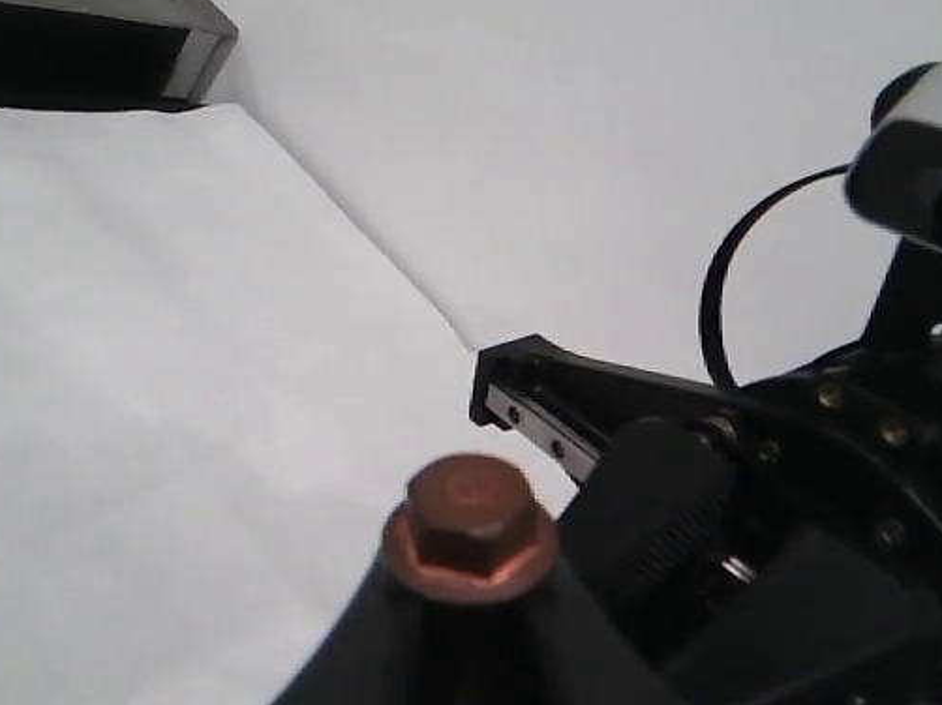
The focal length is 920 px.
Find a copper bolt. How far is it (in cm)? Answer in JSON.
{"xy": [473, 540], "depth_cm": 9.4}
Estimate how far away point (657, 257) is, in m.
0.689
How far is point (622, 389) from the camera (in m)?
0.214
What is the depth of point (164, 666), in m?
0.412
